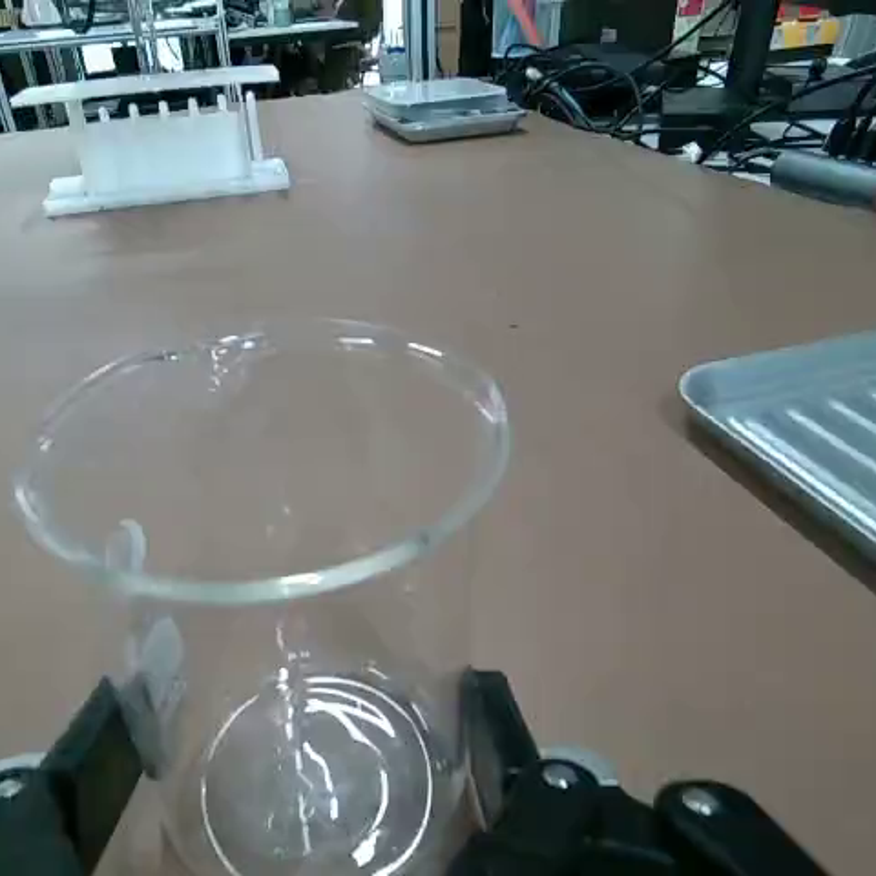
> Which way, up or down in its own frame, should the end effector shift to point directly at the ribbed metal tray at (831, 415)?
It's up in the gripper's frame.
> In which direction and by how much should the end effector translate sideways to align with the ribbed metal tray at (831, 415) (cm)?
My estimate is 19.9 centimetres to the right.
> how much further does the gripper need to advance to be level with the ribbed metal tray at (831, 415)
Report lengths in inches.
Something like 5.1 inches.
